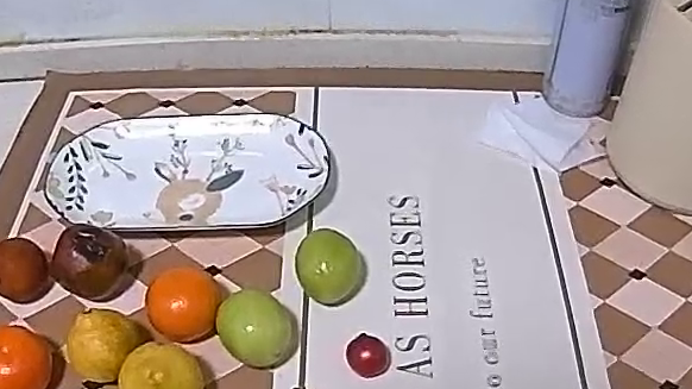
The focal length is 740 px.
Operator: For someone opposite the camera, to bring the green apple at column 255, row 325 closer to the orange at column 11, row 368, should I say move it to your right or left?
Robot: Right
Operator: If I'm facing the camera, should I look to my right or left of the green apple to find the orange at column 11, row 368?
Robot: Right
